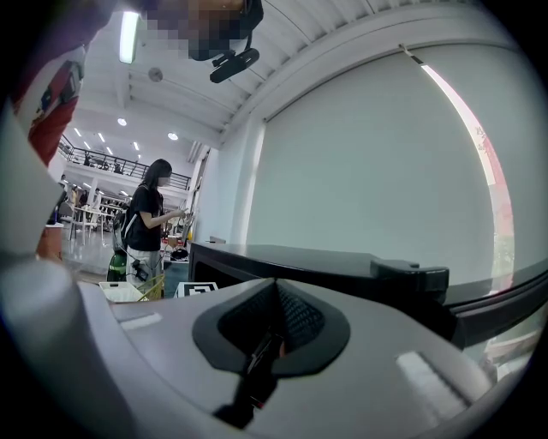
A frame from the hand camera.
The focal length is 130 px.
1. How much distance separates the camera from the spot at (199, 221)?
Roughly 93.3in.
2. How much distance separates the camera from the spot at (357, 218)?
Roughly 23.6in.
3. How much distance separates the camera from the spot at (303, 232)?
Roughly 32.3in.
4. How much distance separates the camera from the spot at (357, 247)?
Roughly 22.6in.
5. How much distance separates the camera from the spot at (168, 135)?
Roughly 182.3in.
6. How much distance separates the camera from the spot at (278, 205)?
Roughly 40.7in.
